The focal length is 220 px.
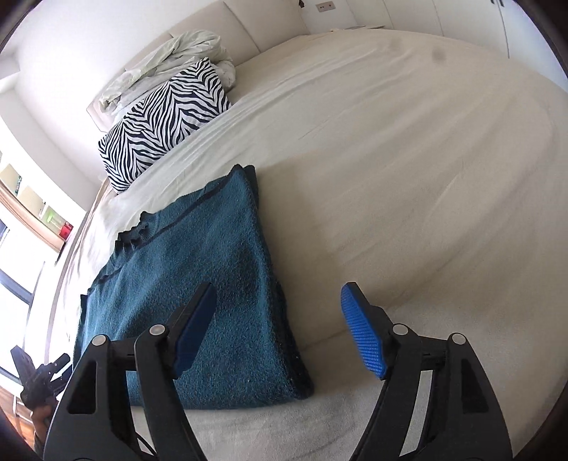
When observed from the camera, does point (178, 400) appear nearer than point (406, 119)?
Yes

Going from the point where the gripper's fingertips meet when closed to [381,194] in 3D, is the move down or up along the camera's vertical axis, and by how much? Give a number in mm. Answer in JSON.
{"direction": "up", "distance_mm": 65}

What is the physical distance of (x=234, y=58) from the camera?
1319 millimetres

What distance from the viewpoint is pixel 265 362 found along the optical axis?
5.21 inches

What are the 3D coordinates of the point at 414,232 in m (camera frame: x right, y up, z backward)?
(0.104, -0.004, -0.142)

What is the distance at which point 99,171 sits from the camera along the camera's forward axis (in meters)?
1.923

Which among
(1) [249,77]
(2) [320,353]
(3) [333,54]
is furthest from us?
(1) [249,77]

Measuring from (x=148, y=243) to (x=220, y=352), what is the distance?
247mm

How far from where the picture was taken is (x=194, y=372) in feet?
0.510

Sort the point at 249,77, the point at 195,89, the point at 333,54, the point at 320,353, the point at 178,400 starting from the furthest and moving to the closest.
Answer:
the point at 249,77 → the point at 195,89 → the point at 333,54 → the point at 320,353 → the point at 178,400

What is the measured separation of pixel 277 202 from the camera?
0.235m

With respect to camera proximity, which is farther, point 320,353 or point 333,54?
point 333,54

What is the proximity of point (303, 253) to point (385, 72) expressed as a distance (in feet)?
1.274

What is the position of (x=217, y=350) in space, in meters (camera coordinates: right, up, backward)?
(-0.050, -0.103, -0.158)

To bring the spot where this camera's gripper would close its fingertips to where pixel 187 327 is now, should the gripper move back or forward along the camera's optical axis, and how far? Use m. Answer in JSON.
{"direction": "back", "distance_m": 0.054}

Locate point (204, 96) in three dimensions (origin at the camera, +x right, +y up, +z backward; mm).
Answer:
(-251, 451, -633)

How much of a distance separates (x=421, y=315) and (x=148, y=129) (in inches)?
36.18

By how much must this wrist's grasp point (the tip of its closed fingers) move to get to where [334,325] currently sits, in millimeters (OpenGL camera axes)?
(39, -32, -8)

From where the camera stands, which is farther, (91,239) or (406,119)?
(91,239)

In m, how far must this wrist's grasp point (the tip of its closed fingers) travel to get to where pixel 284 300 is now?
0.041

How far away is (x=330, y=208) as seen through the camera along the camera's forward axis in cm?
19.5

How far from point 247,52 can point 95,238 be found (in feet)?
5.418

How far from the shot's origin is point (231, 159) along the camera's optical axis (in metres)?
0.354

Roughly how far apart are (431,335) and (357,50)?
697mm

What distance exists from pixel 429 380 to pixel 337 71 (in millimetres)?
539

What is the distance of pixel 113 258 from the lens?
1.296 ft

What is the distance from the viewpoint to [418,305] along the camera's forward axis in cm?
11.4
